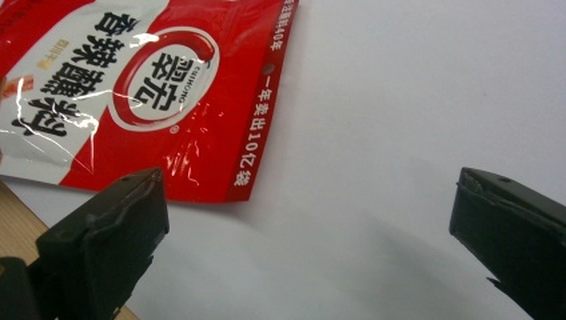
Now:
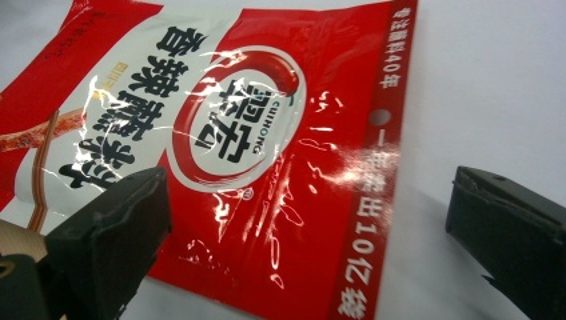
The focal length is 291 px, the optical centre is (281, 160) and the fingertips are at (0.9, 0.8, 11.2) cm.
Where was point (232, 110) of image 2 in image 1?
[162, 74]
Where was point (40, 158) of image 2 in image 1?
out of view
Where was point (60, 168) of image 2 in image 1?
[12, 121]
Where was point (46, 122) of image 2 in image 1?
out of view
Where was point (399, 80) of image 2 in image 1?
[282, 44]
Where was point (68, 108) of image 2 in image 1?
[15, 75]
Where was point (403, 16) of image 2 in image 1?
[290, 3]
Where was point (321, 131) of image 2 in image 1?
[228, 83]
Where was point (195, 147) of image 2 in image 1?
[132, 102]
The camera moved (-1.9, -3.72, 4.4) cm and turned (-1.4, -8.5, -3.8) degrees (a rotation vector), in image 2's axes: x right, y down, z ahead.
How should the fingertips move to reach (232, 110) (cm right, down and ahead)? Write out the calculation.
Match in image 1: (162, 74)
Lens distortion: small
Corrected for the turn = (162, 74) rotated by (1.4, 8.5, 3.8) degrees = (215, 64)
Shift in y = 64 - 110 = -46 px
Pixels from centre = 64 - 160 = -96 px
Depth = (focal length * move down - pixels from centre * move ahead) / shift = (291 * (-3.72) - (-96) * 4.4) / (-46) = (-1082.52 - (-422.4)) / (-46) = -660.12 / (-46) = 14.4 cm
Right of the camera = (x - centre x) * depth / focal length = (232 - 281) * 14.4 / 291 = -2.4 cm
Down from the camera = (y - centre y) * depth / focal length = (110 - 160) * 14.4 / 291 = -2.5 cm
From the fingertips = (right, down, depth) - fingertips = (-2.4, -2.5, 14.4) - (0.9, 0.8, 11.2) = (-3.3, -3.3, 3.2) cm
Would closing now pinch that exact spot? no
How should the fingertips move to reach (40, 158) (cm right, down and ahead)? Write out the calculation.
Match in image 1: out of view, so can't triangulate
Depth by eye: about 13.0 cm
Right of the camera = (x - centre x) * depth / focal length = (40 - 281) * 13.0 / 291 = -10.8 cm
Down from the camera = (y - centre y) * depth / focal length = (158 - 160) * 13.0 / 291 = -0.1 cm
From the fingertips = (right, down, depth) - fingertips = (-10.8, -0.1, 13.0) - (0.9, 0.8, 11.2) = (-11.7, -0.9, 1.8) cm
Would closing now pinch that exact spot? no
